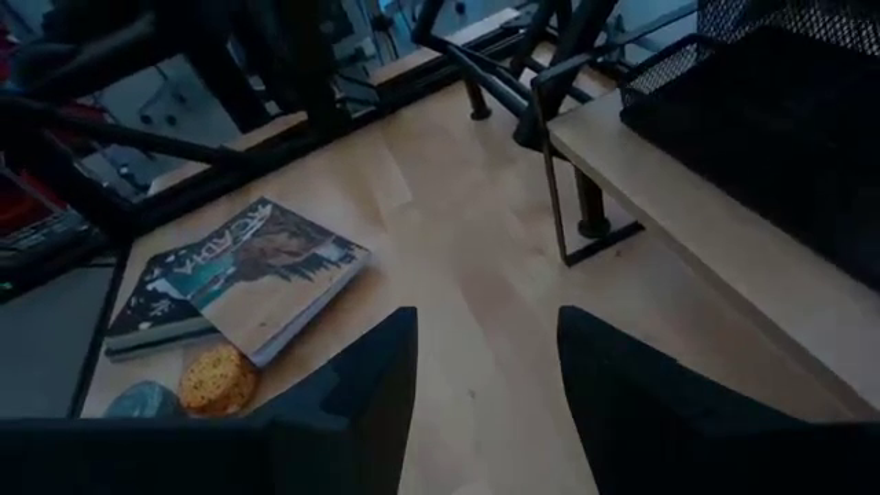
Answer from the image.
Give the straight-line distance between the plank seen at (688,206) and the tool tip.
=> Around 162 millimetres, I'd say.
